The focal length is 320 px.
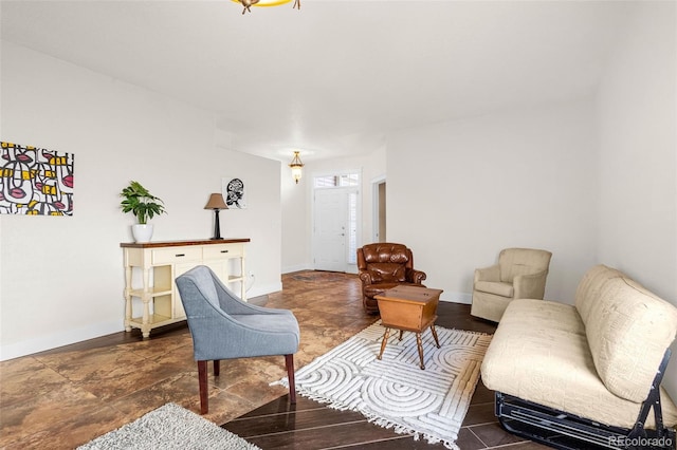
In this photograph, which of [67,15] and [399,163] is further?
[399,163]

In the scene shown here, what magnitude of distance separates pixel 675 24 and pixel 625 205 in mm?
1343

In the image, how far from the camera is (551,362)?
64.1 inches

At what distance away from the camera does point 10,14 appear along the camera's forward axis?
94.0 inches

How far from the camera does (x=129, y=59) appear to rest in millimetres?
3012

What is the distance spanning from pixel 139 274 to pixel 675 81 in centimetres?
466

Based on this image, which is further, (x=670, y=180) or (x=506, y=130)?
(x=506, y=130)

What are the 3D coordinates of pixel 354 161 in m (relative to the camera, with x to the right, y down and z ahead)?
(0.38, -1.47, 7.35)

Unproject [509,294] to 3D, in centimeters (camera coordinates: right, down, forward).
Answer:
(188, 76, 353)

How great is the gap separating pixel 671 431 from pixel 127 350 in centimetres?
372

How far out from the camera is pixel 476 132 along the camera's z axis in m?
4.56

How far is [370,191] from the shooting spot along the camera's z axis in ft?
23.0

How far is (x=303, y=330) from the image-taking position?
339 centimetres

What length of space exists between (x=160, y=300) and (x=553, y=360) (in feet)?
12.3

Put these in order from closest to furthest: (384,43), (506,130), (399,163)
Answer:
(384,43), (506,130), (399,163)

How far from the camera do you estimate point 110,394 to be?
7.00ft

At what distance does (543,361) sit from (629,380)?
1.09 ft

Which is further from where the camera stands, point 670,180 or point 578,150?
point 578,150

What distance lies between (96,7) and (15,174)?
5.25ft

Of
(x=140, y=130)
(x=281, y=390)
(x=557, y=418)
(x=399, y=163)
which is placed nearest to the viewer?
(x=557, y=418)

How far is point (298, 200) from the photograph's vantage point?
26.2ft

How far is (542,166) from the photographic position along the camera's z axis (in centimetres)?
414

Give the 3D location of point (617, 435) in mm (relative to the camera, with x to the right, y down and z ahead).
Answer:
(1289, 976, 1479)
